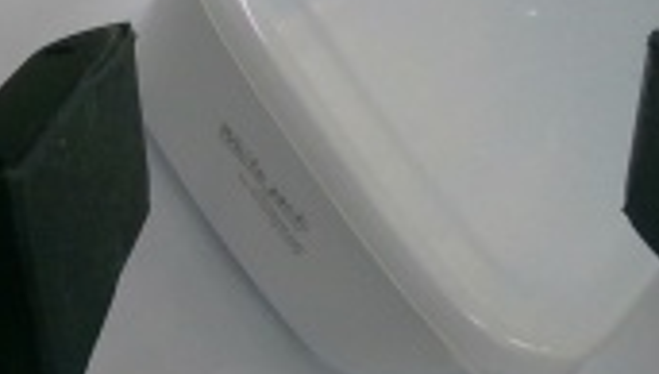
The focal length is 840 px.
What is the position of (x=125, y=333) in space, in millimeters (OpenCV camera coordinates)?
(-42, 30, 175)

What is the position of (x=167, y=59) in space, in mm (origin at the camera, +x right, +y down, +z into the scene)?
(-31, -25, 162)

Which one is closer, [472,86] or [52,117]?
[52,117]

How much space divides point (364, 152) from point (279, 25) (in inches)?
1.00

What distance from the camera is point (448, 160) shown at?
0.148 m

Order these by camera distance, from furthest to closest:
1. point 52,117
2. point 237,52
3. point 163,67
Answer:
point 163,67 > point 237,52 > point 52,117

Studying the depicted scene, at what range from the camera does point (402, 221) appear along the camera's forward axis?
5.47 inches

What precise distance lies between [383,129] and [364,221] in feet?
0.053

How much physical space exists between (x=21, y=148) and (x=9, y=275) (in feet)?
0.037

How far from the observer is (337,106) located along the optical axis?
0.139 m

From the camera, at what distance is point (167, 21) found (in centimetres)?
15.7

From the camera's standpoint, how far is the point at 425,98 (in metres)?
0.150

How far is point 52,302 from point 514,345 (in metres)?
0.085

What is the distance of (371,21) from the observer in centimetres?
14.9

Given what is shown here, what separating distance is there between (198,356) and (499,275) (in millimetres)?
71

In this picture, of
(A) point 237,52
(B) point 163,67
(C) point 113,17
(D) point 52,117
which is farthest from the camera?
(C) point 113,17

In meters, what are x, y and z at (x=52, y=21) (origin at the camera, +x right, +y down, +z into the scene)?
(-0.063, -0.038, 0.188)

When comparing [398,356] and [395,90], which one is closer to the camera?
[395,90]

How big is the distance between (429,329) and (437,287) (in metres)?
0.016

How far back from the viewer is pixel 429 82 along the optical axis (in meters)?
0.151

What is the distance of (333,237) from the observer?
156 mm

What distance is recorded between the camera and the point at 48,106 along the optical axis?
0.083 m

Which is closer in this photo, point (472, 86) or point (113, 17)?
point (472, 86)
